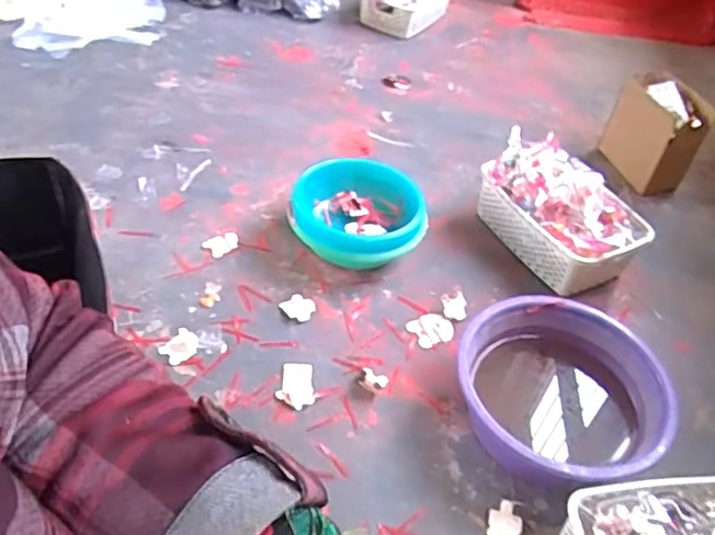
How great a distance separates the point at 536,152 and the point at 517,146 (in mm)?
48

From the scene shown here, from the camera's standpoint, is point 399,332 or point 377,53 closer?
point 399,332

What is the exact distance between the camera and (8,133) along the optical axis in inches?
53.60

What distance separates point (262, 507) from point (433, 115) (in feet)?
4.53

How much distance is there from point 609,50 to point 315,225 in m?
1.23

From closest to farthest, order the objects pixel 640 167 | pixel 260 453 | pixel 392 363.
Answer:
pixel 260 453 → pixel 392 363 → pixel 640 167

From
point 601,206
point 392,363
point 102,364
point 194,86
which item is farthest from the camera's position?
point 194,86

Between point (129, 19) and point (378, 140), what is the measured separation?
924 millimetres

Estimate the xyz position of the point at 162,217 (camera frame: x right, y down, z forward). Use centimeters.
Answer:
(-35.7, -9.1, 118.9)

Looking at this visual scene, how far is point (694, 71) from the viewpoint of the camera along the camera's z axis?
1.84 m

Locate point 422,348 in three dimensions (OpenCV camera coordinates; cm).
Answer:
(10.5, 12.9, 104.1)

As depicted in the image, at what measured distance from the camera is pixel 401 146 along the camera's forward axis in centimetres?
143.0

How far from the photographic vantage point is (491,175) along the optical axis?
3.877 feet

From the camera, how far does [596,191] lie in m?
1.14

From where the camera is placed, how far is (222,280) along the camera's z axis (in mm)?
1092

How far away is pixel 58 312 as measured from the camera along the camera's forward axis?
304 millimetres

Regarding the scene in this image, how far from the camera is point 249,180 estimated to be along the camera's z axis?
131.2 cm

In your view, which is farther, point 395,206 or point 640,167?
point 640,167

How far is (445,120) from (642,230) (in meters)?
0.57

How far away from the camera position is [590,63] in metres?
1.83

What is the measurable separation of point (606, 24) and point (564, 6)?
0.491ft

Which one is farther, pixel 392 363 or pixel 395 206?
pixel 395 206

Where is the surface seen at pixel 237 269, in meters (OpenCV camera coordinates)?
(-0.207, 0.003, 1.120)
